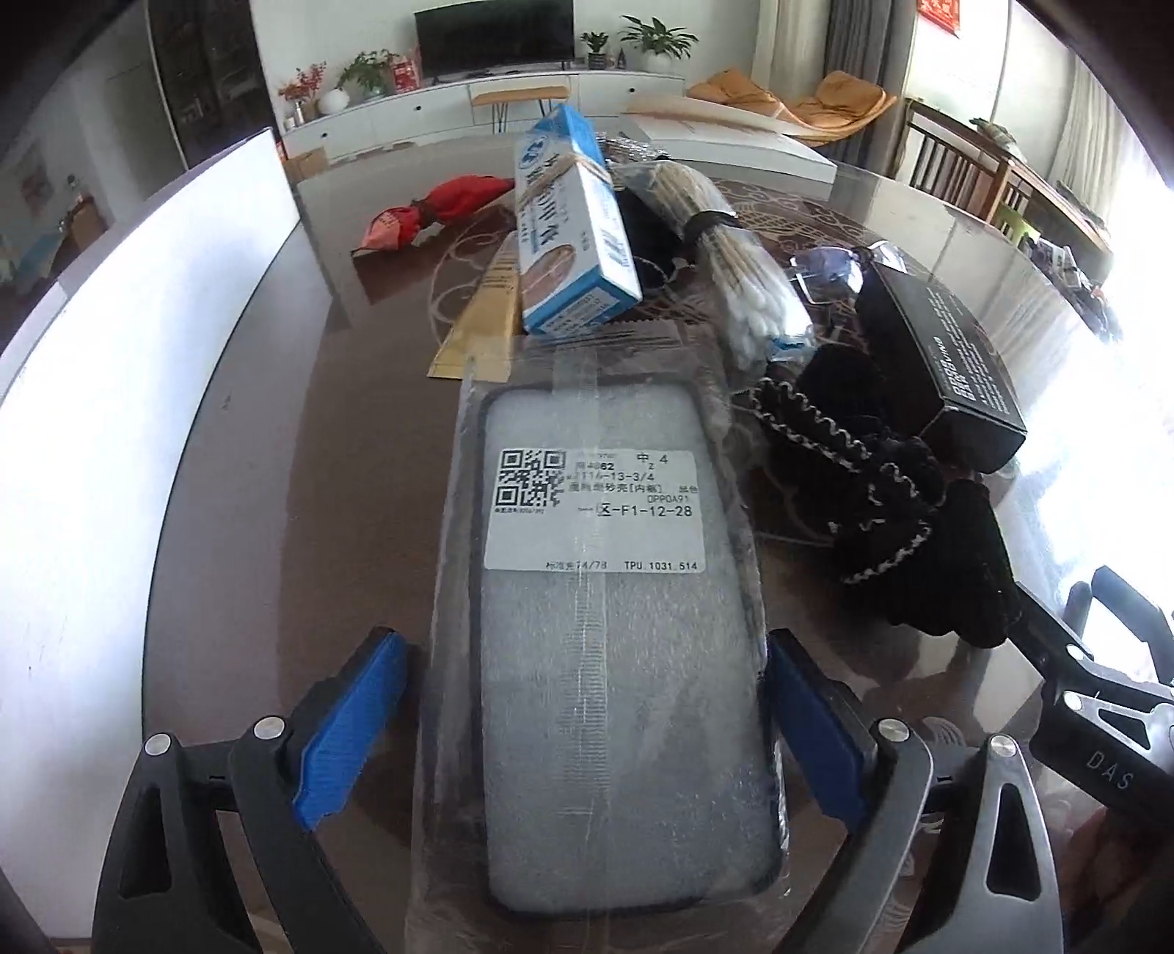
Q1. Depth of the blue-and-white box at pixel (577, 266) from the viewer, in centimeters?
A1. 13.9 cm.

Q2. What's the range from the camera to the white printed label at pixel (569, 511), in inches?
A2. Roughly 4.8 in from the viewpoint.

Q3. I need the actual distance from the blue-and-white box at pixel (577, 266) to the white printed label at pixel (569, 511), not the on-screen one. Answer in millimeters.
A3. Approximately 86 mm.

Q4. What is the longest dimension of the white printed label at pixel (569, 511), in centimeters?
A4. Best guess, 5.7 cm.

